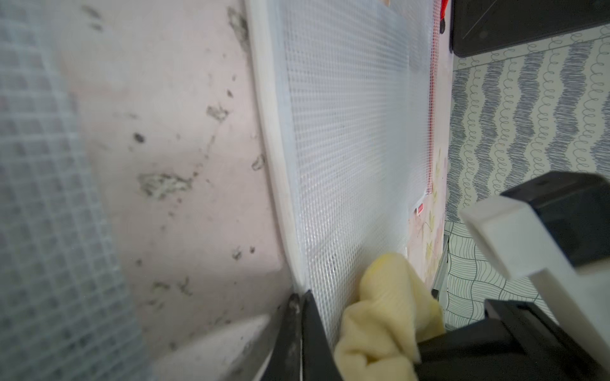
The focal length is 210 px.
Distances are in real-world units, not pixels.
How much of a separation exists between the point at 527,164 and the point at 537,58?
0.627 ft

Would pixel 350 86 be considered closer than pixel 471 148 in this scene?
Yes

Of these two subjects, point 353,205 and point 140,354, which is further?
point 353,205

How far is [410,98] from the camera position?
194mm

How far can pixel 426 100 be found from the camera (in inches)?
10.17

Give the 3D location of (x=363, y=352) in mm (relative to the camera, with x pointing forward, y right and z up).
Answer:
(107, 31, -78)

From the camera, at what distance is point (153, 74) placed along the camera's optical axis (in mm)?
49

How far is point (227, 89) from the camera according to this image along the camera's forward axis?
62 millimetres

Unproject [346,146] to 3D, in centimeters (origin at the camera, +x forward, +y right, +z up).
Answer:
(11.1, 2.3, 1.9)

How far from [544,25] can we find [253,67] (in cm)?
45.8

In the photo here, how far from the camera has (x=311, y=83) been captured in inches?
3.37

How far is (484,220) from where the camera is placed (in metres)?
0.100

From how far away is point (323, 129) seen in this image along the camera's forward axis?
0.308 ft

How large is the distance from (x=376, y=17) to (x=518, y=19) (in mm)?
357

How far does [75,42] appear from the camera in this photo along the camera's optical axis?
0.131 ft

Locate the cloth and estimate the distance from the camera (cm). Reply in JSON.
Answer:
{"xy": [387, 314], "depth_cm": 11.3}

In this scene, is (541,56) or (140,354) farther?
(541,56)

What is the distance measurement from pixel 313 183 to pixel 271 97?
38 millimetres
